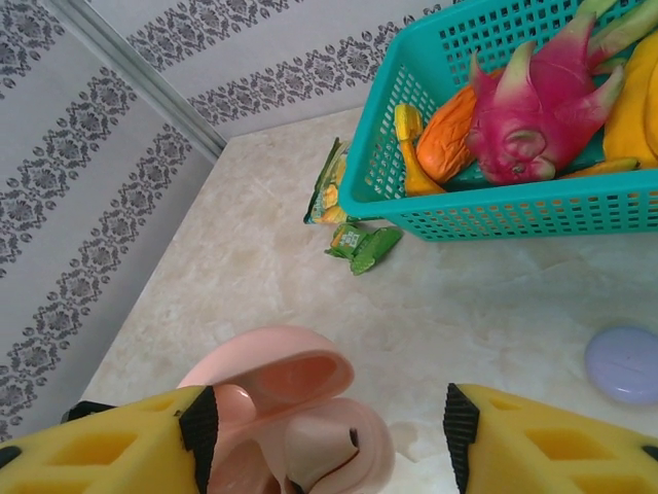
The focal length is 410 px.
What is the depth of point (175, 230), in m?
0.788
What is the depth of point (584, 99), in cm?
30.1
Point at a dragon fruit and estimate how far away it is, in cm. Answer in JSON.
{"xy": [535, 113], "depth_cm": 30.4}
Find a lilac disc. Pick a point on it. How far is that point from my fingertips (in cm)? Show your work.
Where the fingertips would meet: at (331, 404), depth: about 9.3 cm
Lilac disc: at (625, 362), depth: about 25.3 cm
Ahead = object depth - fingertip depth = 25.3 - 9.3 = 16.0 cm
Right of the fingertips: about 18.7 cm
Down from the fingertips: about 3.5 cm
Distance = sqrt(ahead^2 + right^2 + down^2) = sqrt(16.0^2 + 18.7^2 + 3.5^2) = 24.9 cm
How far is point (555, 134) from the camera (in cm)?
30.6
